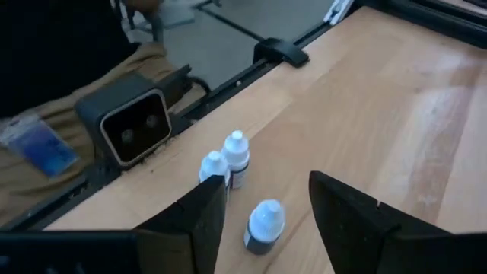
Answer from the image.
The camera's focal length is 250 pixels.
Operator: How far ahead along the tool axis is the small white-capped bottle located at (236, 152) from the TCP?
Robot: 33 millimetres in the pointing direction.
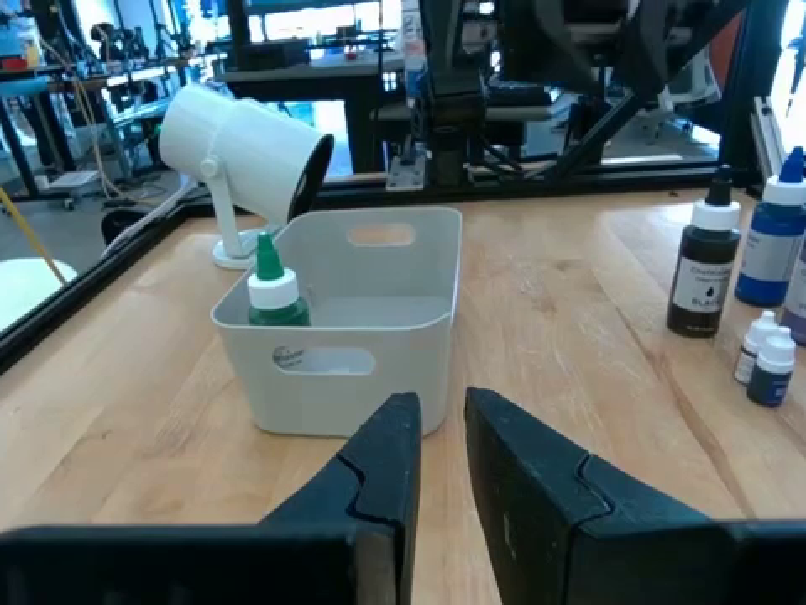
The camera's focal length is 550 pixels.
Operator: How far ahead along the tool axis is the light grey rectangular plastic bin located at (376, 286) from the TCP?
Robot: 343 millimetres in the pointing direction.
